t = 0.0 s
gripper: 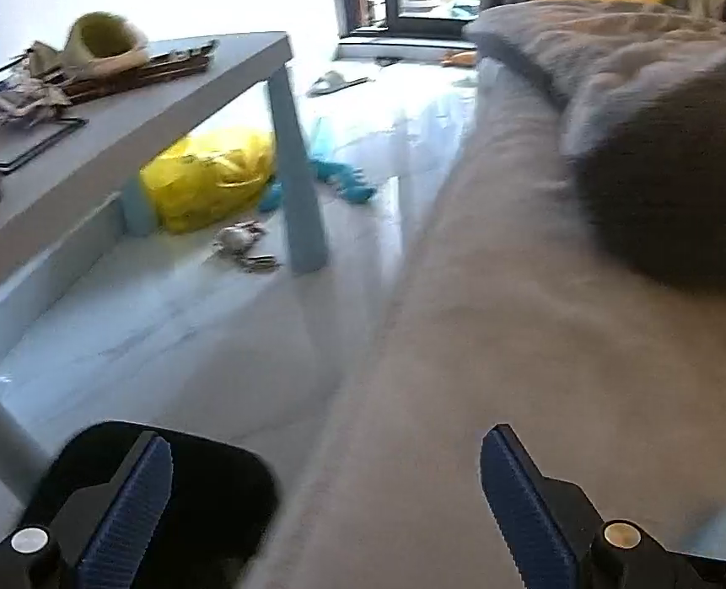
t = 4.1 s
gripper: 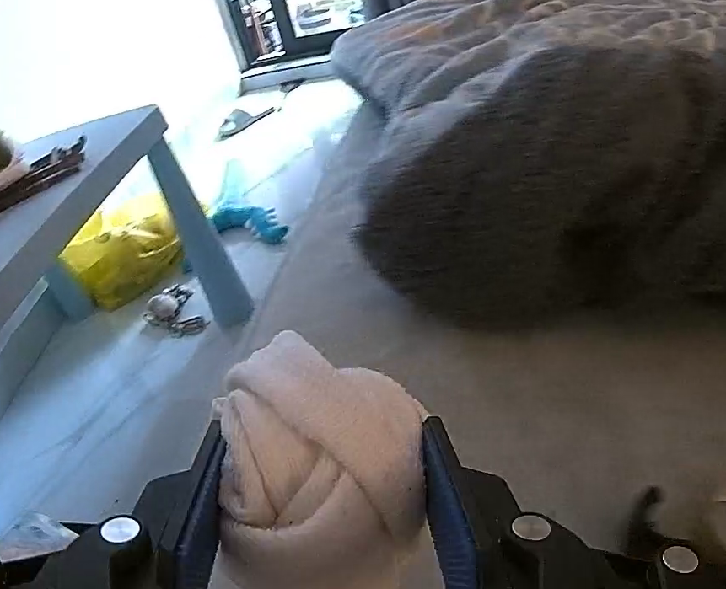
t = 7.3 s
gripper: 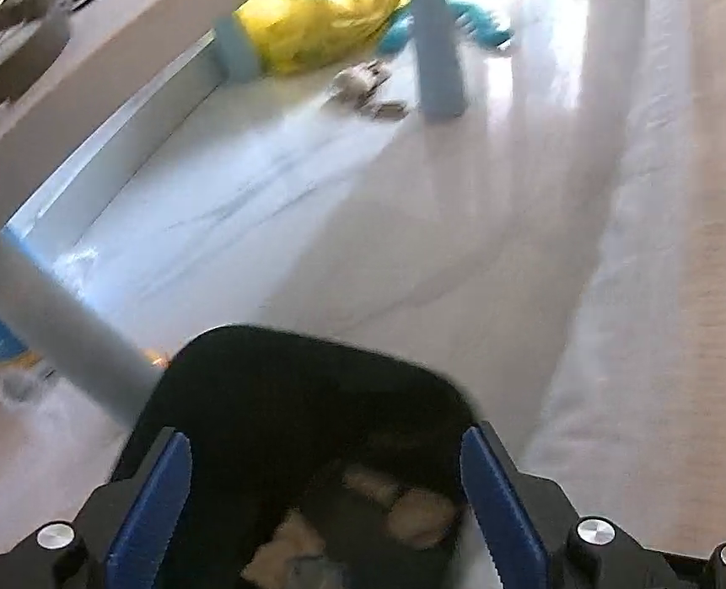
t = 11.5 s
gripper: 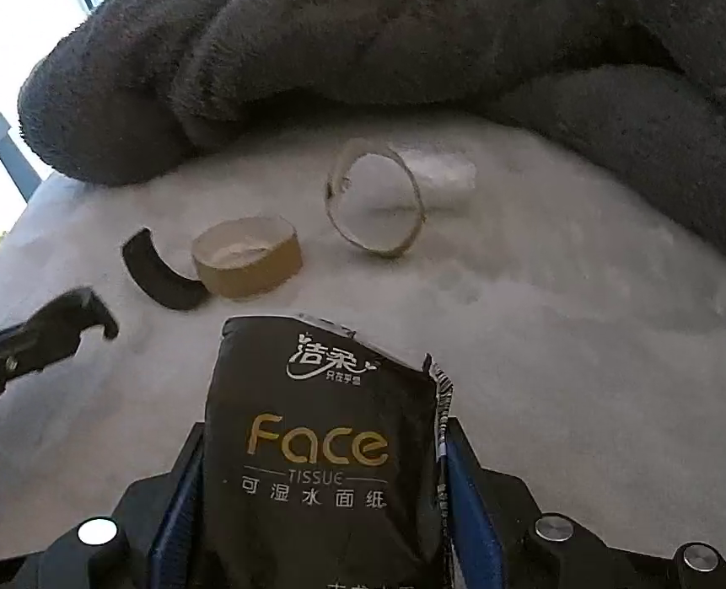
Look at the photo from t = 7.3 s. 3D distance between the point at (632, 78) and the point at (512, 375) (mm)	647
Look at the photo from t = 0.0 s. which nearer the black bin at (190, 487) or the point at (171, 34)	black bin at (190, 487)
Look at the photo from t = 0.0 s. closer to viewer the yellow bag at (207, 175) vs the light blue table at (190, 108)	light blue table
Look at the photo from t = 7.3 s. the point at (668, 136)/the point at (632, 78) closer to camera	point at (668, 136)
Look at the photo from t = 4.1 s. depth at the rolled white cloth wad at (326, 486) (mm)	99
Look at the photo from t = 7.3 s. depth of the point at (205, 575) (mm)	443
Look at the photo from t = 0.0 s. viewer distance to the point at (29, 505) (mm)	350
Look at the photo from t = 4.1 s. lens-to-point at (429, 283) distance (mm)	266
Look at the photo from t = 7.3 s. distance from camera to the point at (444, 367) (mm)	599
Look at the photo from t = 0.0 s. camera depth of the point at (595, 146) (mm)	251
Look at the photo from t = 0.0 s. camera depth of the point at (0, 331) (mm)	865
